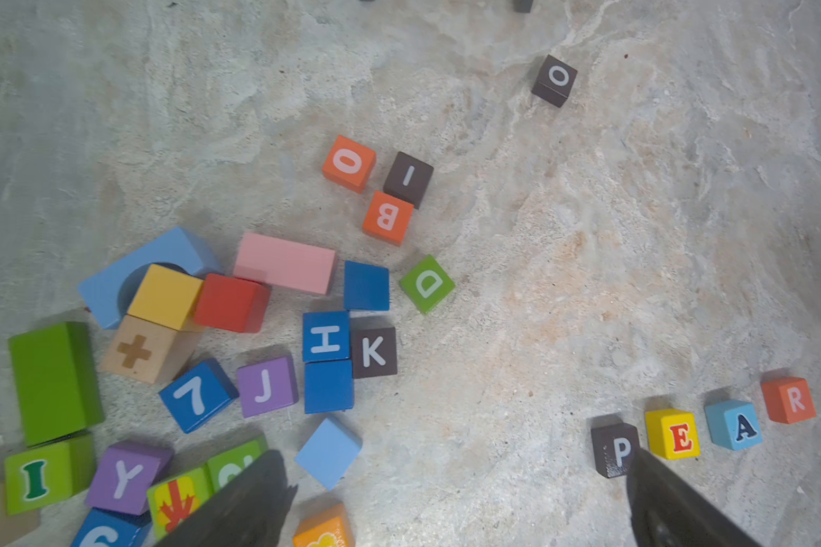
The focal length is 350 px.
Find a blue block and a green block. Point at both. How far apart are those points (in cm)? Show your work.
Blue block: pixel (331, 449), depth: about 22.0 cm
Green block: pixel (52, 359), depth: about 20.1 cm
Difference across the image: about 16.3 cm
Depth difference = 22.0 - 20.1 = 1.9 cm
Distance = sqrt(difference across the image^2 + depth difference^2) = sqrt(16.3^2 + 1.9^2) = 16.4 cm
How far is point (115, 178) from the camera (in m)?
0.236
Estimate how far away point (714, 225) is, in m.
0.322
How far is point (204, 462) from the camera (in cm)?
21.8
